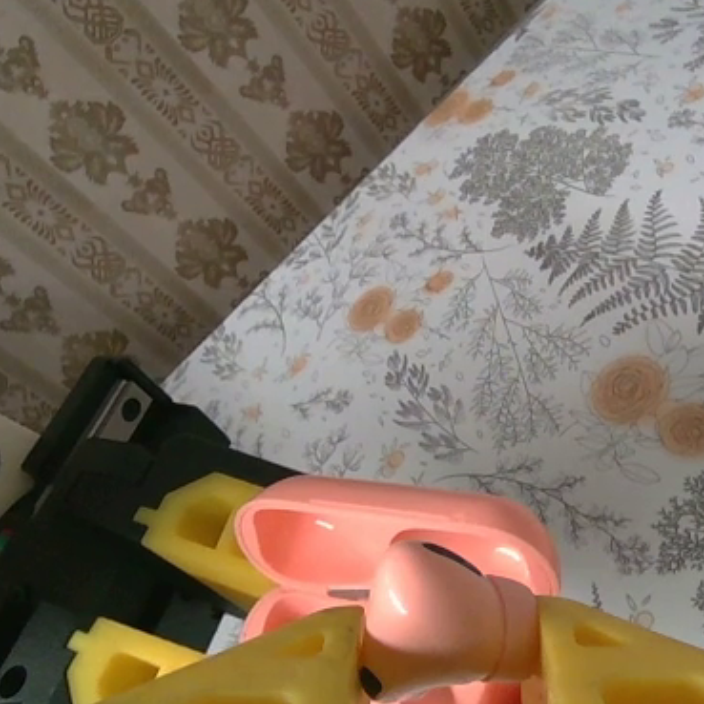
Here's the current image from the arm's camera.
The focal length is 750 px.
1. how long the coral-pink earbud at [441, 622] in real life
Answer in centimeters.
2.0 centimeters
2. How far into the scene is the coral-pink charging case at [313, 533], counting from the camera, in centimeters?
13.6 centimeters
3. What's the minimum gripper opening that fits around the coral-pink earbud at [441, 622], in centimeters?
1.4 centimeters
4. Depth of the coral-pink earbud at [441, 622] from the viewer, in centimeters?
7.9 centimeters
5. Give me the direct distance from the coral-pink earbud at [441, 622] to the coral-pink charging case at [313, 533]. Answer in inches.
2.4 inches
